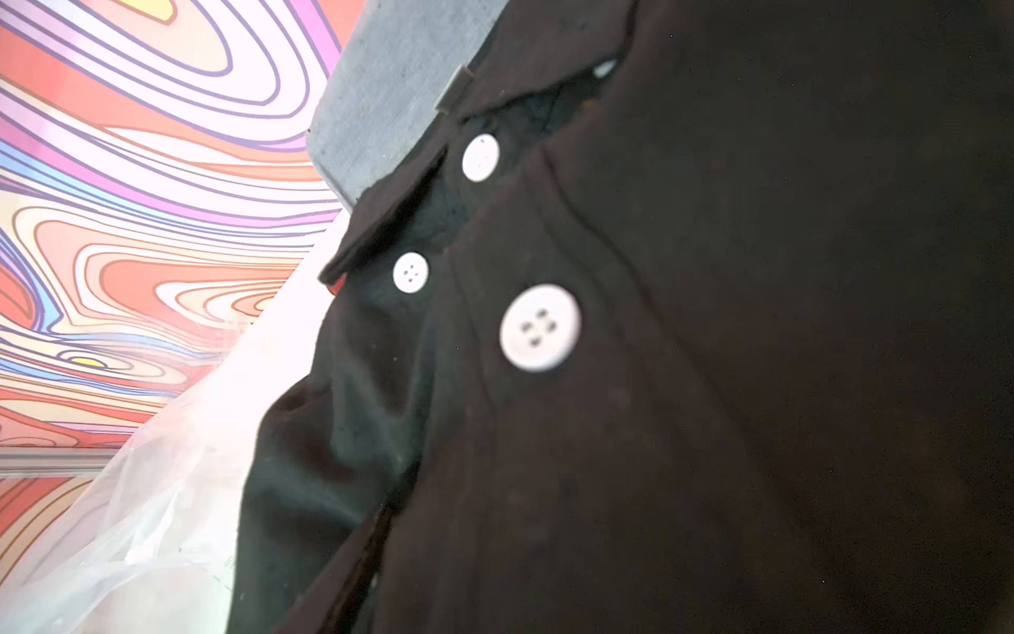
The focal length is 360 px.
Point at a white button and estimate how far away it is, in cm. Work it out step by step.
Position in the image: (540, 326)
Edge pixels: (508, 360), (572, 296)
Size in pixels = sqrt((572 - 508)^2 + (360 - 296)^2) = 91 px
Real size: about 1.6 cm
Distance from the camera = focal length * real size / size in pixels = 360 * 1.6 / 91 = 6.3 cm
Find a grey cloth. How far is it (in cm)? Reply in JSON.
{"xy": [413, 40], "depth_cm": 17.4}
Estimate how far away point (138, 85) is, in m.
0.312
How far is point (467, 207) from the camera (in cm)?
9.7
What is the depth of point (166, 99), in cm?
32.5
